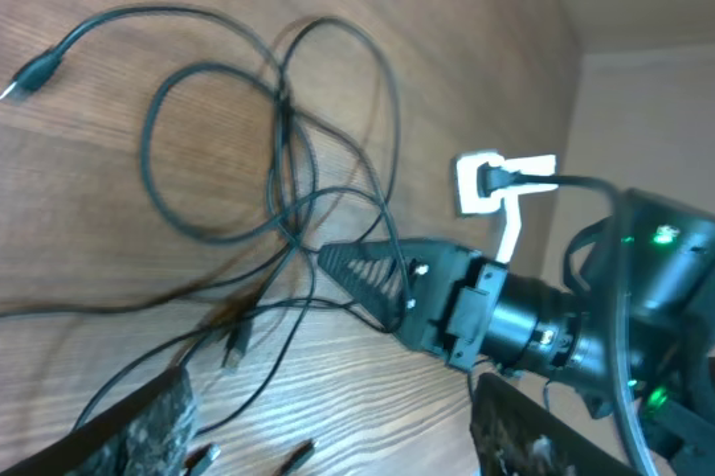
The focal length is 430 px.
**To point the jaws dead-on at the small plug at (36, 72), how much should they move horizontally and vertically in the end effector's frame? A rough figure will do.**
To center the small plug at (36, 72) on the tool axis, the gripper moves 13 cm left and 6 cm up.

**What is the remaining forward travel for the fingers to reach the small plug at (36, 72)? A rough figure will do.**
About 12 cm, forward only.

